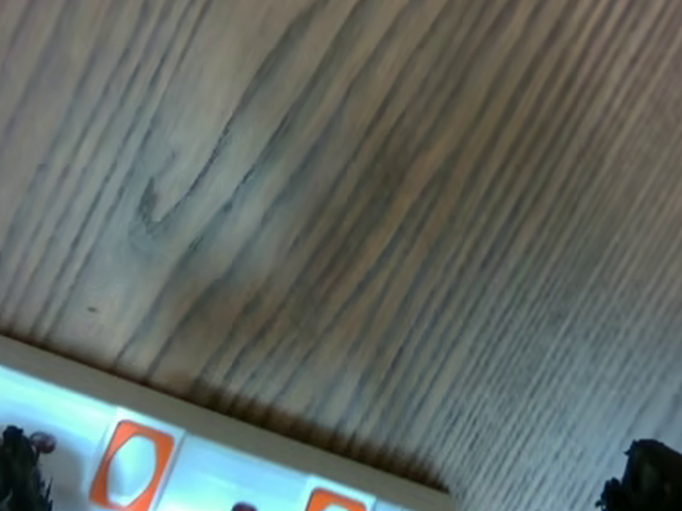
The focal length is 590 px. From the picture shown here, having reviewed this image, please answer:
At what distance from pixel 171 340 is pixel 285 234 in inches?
1.79

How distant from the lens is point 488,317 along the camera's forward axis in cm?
17.2

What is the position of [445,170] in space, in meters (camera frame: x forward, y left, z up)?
(0.166, -0.030, 0.024)

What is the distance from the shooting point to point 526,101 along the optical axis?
0.539 feet

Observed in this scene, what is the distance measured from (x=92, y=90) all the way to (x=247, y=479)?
0.372ft

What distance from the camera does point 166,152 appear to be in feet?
0.536

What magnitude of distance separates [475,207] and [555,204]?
0.076ft

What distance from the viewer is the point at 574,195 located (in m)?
0.168

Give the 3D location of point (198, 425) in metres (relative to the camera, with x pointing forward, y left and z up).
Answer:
(0.159, 0.039, -0.046)

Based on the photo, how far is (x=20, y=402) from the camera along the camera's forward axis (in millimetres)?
148

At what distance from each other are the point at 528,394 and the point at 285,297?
7.8 cm

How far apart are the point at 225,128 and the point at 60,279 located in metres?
0.064

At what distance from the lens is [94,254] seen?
166 millimetres

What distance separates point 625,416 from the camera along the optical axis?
17.6 cm

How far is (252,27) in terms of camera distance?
0.525 ft

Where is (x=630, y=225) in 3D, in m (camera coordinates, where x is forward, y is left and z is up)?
(0.169, -0.084, 0.009)

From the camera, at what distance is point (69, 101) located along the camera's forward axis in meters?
0.161
